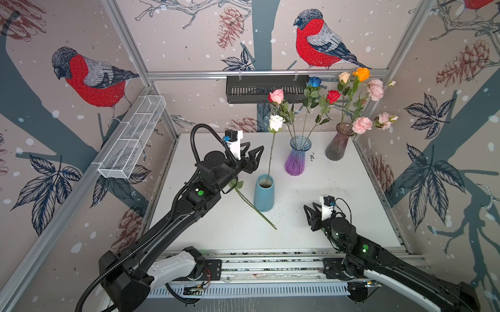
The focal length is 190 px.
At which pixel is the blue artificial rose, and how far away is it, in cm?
(311, 92), 85.3 cm
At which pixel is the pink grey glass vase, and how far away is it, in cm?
(335, 150), 107.2 cm
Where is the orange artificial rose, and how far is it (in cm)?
(361, 74), 88.7 cm
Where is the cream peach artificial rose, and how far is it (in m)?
(344, 77), 0.902 m
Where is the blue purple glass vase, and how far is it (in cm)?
(295, 162), 109.8 cm
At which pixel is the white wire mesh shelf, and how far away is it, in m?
(131, 136), 0.807 m
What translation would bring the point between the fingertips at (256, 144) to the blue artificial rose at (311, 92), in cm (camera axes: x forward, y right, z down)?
18.5, 24.9, -24.0
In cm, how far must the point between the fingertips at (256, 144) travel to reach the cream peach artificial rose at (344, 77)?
58.1
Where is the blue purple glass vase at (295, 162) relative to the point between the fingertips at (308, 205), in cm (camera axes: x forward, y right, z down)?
29.2, 0.5, -16.3
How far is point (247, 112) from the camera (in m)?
1.170
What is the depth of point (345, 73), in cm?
90.1
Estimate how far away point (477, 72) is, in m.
0.563
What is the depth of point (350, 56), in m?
0.929
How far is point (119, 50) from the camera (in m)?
0.805
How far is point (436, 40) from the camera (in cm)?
70.8
